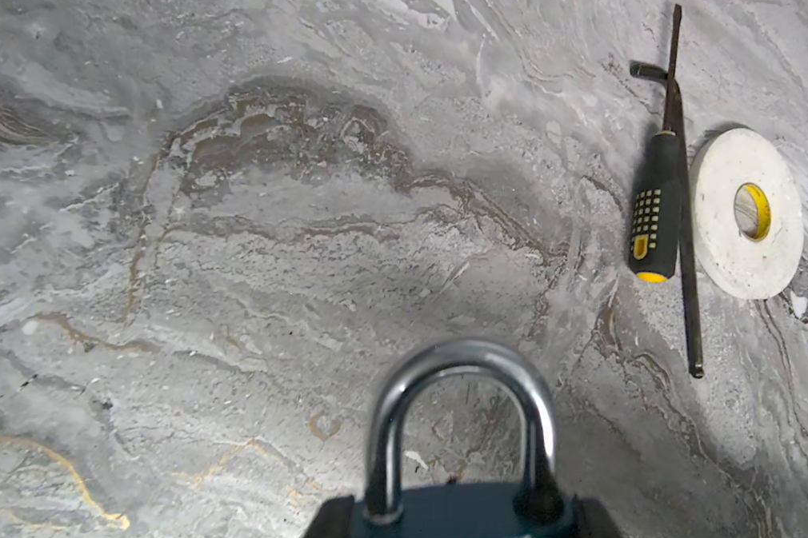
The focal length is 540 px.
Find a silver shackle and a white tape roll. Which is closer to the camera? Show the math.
Silver shackle: pixel (455, 356), depth ~ 8.6 cm
White tape roll: pixel (748, 221), depth ~ 40.6 cm
Comparison: 8.6 < 40.6
Closer to the camera: silver shackle
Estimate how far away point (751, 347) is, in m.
0.395
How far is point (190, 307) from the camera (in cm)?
23.7
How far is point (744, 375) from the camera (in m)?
0.388
